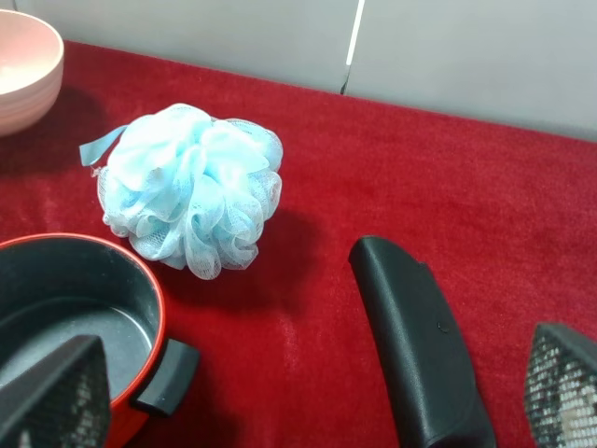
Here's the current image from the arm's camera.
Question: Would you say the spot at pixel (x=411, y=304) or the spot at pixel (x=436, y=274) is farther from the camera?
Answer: spot at pixel (x=436, y=274)

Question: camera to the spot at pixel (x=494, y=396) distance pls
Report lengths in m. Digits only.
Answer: 0.428

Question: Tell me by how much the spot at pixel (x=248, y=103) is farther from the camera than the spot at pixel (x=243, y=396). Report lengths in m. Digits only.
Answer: 0.226

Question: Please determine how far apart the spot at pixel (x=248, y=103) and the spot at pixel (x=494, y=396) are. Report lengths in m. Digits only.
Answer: 0.386

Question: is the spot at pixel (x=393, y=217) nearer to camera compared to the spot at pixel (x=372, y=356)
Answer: No.

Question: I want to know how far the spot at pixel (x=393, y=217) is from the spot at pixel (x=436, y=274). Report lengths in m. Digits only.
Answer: 0.071

